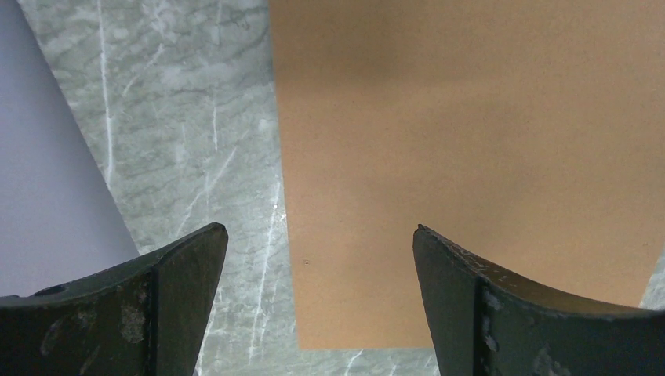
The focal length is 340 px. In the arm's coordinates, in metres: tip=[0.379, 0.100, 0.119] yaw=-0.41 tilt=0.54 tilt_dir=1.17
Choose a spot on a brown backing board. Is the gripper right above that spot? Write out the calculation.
Brown backing board: at (472, 110)
Where the gripper would land: (325, 163)
Offset right in the picture: about 0.102 m
Offset up in the picture: about 0.041 m
Picture right, in the arm's axes = (cos(yaw), sin(yaw)) = (cos(-0.41), sin(-0.41)) = (0.917, -0.399)
Picture up, in the arm's axes = (-sin(yaw), cos(yaw)) = (0.399, 0.917)
Move = offset right * picture right + offset up * picture up = 0.102 * (0.917, -0.399) + 0.041 * (0.399, 0.917) = (0.110, -0.003) m
Target = tip + move = (0.379, 0.100) + (0.110, -0.003) = (0.489, 0.097) m
Length of the move = sqrt(0.110^2 + (-0.003)^2) = 0.110 m
Lined up (within 0.02 m)? 0.110 >= 0.02, so no
